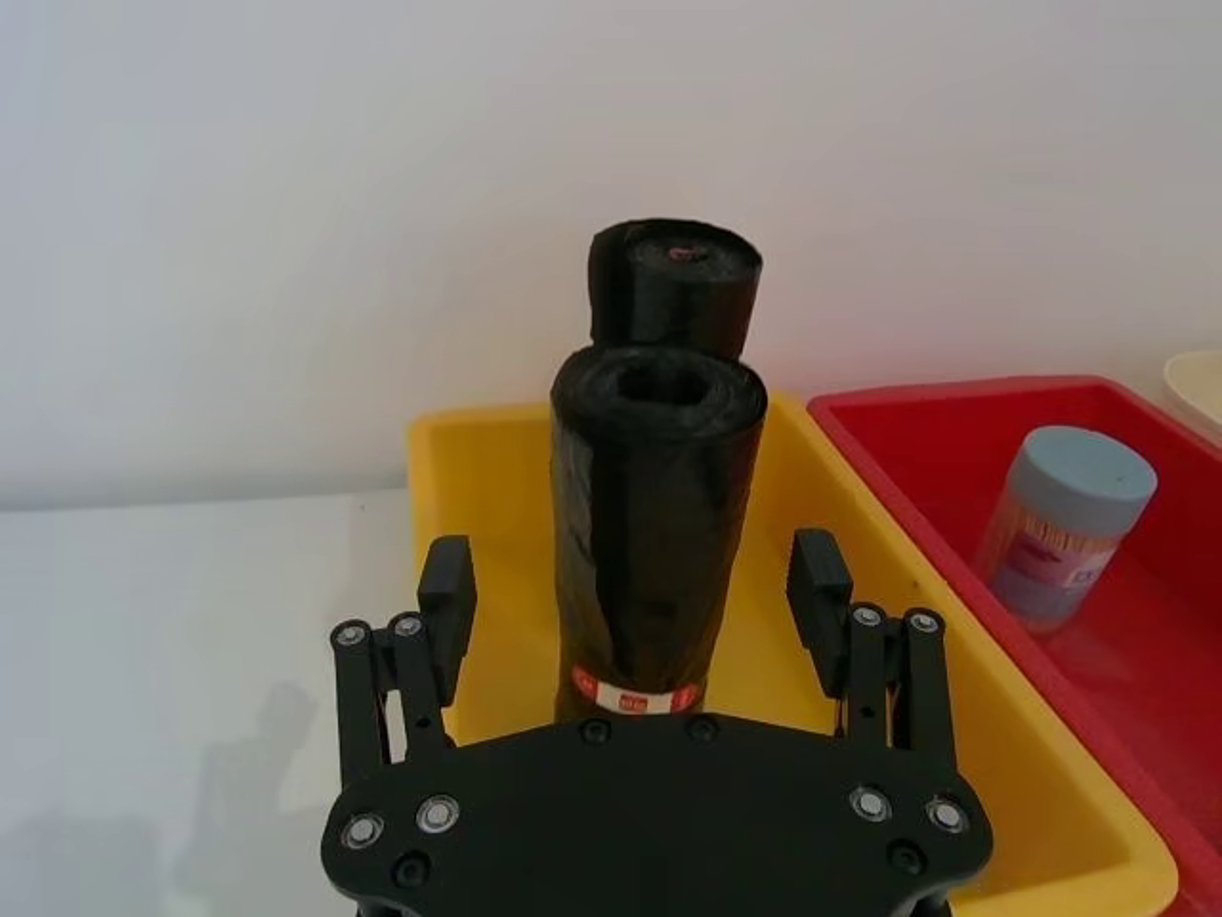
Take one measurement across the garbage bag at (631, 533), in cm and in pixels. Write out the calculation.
Physical size: about 4.5 cm
Edges: (556, 533), (739, 533)
Size in the image = 739 - 556 = 183 px
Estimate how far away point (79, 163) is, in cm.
32.1
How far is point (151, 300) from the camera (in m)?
0.361
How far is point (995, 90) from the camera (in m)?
0.348
